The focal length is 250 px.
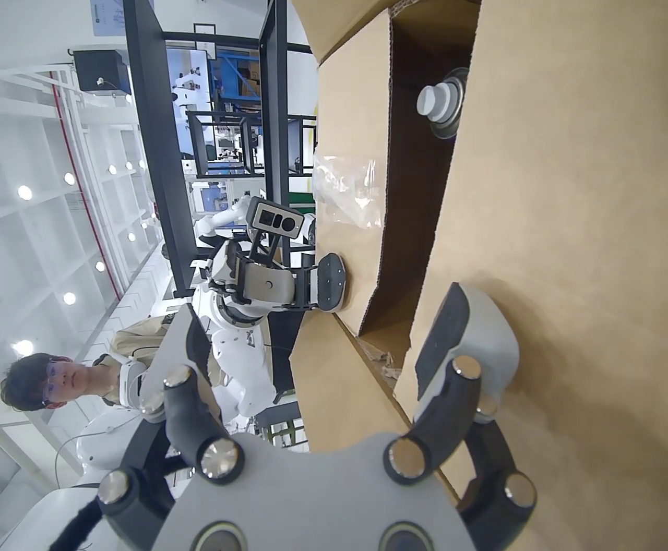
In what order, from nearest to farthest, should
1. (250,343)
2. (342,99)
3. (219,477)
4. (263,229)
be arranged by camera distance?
1. (219,477)
2. (342,99)
3. (263,229)
4. (250,343)

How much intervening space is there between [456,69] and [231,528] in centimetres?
21.6

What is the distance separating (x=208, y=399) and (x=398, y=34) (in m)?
0.20

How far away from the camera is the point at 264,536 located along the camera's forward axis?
0.05 meters

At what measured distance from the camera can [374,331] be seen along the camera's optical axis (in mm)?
239

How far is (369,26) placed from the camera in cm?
14.3

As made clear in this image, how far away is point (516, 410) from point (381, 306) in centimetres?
13.6

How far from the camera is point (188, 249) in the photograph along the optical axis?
0.83 metres

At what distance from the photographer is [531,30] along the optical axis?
0.07 metres

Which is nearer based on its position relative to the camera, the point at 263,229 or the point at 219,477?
the point at 219,477

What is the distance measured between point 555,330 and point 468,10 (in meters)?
0.15

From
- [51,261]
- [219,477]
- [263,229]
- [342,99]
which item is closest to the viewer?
[219,477]

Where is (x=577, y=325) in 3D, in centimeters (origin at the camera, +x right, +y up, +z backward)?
(7.1, -1.5, -6.8)

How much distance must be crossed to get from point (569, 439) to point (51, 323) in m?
5.22

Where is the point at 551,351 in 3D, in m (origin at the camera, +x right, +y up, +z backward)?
(0.070, -0.025, -0.076)

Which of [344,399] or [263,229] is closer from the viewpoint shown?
[344,399]

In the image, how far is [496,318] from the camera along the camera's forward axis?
8.0 centimetres

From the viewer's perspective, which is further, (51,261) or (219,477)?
(51,261)

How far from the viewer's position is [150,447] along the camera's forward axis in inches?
2.55

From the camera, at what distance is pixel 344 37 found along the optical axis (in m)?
0.17

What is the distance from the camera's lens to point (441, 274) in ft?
0.38

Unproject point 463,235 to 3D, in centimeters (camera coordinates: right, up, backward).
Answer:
(5.5, 1.5, -10.2)

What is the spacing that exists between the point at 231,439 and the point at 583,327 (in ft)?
0.33
